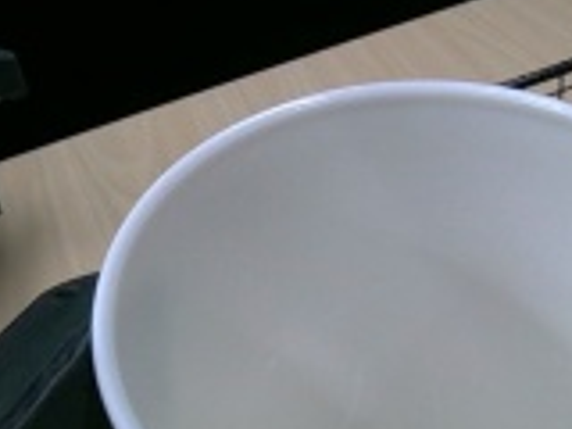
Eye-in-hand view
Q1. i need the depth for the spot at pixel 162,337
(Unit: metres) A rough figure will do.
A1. About 0.09 m.

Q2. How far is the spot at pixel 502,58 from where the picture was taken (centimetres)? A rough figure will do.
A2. About 51 cm.

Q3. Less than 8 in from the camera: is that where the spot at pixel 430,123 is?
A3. Yes.

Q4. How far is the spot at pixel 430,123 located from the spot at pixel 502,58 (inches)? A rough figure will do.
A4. About 17 in.

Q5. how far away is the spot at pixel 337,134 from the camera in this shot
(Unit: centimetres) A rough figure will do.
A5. About 10 cm.

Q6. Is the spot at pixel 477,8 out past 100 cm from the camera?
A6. No.

